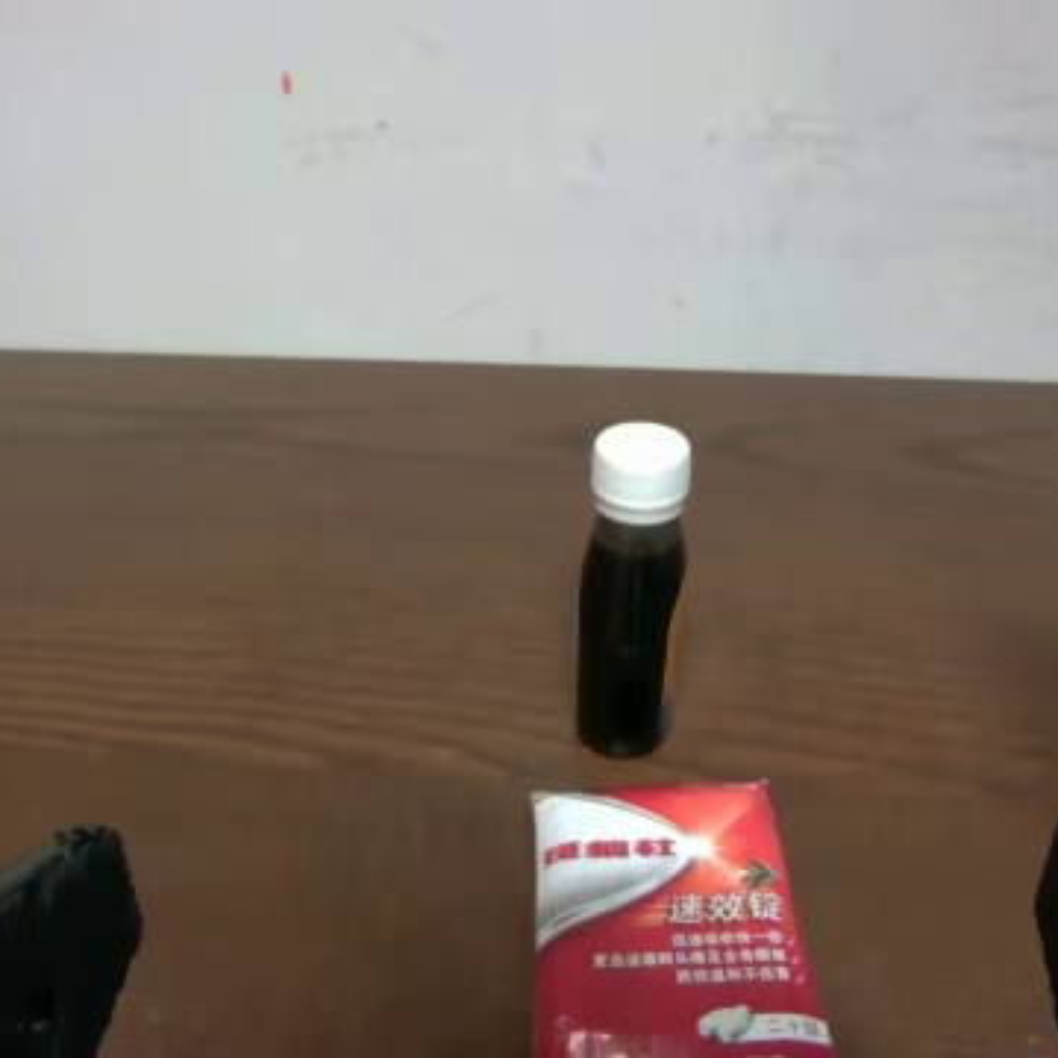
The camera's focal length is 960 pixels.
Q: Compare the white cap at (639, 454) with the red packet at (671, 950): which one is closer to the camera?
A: red packet
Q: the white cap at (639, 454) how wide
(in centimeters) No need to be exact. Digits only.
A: 3
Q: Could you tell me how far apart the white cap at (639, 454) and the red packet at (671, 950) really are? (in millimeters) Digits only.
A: 135
